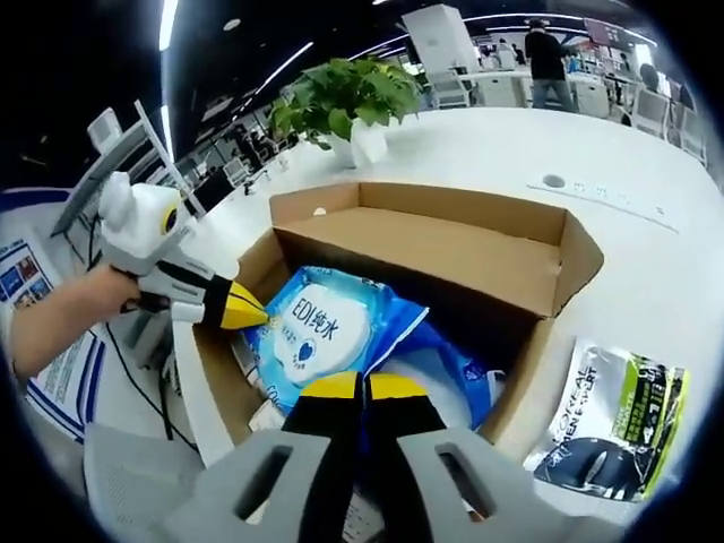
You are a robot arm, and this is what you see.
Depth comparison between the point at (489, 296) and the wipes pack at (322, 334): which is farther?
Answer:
wipes pack at (322, 334)
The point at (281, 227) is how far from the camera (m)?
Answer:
0.269
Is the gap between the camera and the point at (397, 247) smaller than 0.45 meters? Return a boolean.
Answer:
True
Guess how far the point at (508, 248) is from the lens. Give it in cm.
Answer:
17.4
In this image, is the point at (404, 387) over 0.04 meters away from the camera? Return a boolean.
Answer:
True
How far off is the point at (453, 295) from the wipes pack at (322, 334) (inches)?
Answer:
3.4
